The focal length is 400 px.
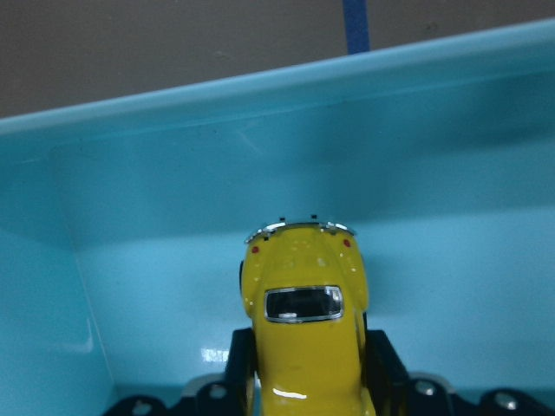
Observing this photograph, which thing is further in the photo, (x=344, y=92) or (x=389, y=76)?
(x=344, y=92)

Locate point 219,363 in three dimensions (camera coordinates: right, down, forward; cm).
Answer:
(-3.6, 9.5, 24.5)

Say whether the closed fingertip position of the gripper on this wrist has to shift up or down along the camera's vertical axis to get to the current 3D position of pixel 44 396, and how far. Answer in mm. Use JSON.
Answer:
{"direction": "down", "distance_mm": 44}

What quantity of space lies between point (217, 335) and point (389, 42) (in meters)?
0.183

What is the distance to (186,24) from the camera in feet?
0.648

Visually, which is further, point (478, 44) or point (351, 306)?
point (351, 306)

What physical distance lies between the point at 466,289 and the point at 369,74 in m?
0.135

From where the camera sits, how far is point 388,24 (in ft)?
0.583

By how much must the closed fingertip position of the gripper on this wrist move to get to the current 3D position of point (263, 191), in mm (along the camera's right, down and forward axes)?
(-20, -66, 46)

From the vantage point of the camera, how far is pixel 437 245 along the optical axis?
19.8 cm

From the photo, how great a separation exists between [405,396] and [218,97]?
0.099 metres

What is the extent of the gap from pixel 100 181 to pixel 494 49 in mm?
199

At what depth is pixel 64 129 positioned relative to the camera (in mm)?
160

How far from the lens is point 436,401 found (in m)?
0.105

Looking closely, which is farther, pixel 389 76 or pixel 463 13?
pixel 463 13

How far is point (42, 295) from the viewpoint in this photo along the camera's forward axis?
8.66 inches

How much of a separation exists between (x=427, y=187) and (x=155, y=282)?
0.526ft

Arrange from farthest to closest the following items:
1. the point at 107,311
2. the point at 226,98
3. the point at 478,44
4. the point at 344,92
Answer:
the point at 107,311 > the point at 344,92 > the point at 226,98 > the point at 478,44

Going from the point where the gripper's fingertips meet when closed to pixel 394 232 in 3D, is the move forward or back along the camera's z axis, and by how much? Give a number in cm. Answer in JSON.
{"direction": "forward", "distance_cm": 4.0}

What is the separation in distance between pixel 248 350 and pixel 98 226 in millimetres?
138

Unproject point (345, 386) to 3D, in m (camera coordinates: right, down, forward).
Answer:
(0.023, 0.062, 0.140)

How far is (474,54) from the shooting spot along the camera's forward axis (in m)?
0.102

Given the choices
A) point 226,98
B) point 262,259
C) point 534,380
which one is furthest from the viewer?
point 534,380

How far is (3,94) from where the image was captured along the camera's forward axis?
229 mm

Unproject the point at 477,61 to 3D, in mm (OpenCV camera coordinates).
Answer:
(61, -45, 124)

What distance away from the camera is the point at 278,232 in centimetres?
15.9

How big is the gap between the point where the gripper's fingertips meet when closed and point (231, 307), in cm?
8.2
